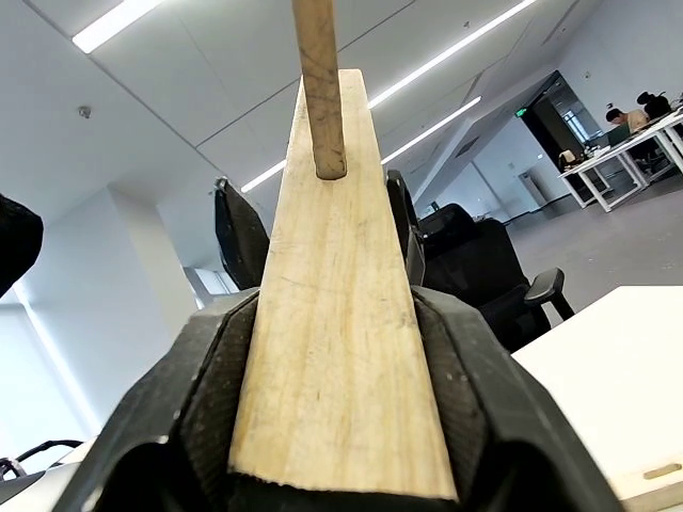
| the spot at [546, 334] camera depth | 71.2 cm |
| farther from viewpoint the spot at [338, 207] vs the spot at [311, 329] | The spot at [338, 207] |
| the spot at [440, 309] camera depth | 7.5 cm |
